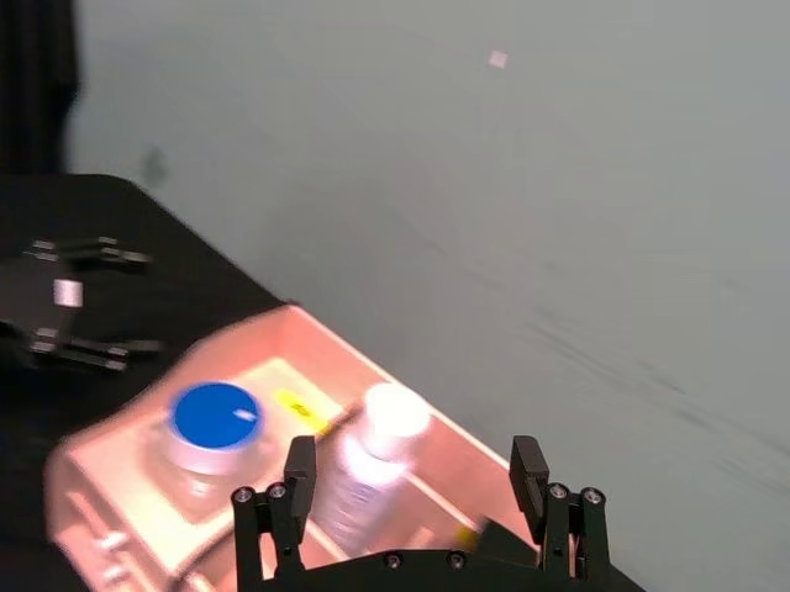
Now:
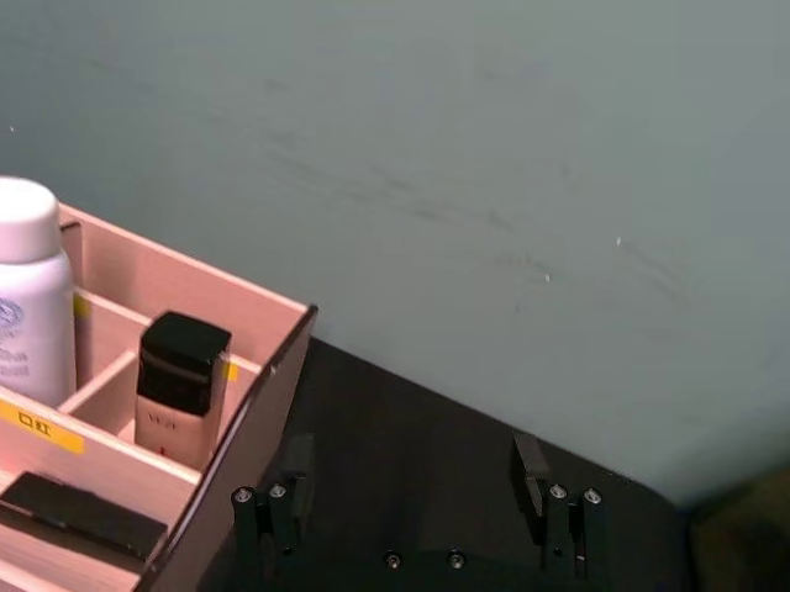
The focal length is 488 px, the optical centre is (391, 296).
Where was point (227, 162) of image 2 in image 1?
[486, 321]
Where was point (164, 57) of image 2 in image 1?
[453, 227]
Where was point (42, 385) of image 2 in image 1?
[356, 547]
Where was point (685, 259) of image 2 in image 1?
out of view
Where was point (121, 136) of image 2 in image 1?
[394, 279]
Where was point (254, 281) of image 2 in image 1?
[480, 429]
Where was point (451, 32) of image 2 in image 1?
[759, 260]
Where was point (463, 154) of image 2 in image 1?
[747, 373]
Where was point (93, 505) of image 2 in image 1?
out of view
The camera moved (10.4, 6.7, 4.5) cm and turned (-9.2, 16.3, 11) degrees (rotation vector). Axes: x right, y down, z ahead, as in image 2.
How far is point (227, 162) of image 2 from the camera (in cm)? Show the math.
In image 1: (486, 321)
Lens distortion: small
Corrected for the turn = (486, 321) rotated by (9.2, -16.3, -11) degrees = (342, 237)
Shift in x = 342 − 227 = 115 px
Pixels from centre = 342 − 391 = -49 px
Depth = (focal length × move right − pixels from centre × move ahead) ÷ shift = (488 × 10.4 − (-49) × 4.5) ÷ 115 = (5075.2 − (-220.5)) ÷ 115 = 5295.7 ÷ 115 = 46.0 cm
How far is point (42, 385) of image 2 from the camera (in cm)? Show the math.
In image 1: (356, 547)
Lens distortion: small
Corrected for the turn = (356, 547) rotated by (9.2, -16.3, -11) degrees = (259, 479)
Shift in x = 259 − 42 = 217 px
Pixels from centre = 259 − 391 = -132 px
Depth = (focal length × move right − pixels from centre × move ahead) ÷ shift = (488 × 10.4 − (-132) × 4.5) ÷ 217 = (5075.2 − (-594)) ÷ 217 = 5669.2 ÷ 217 = 26.1 cm
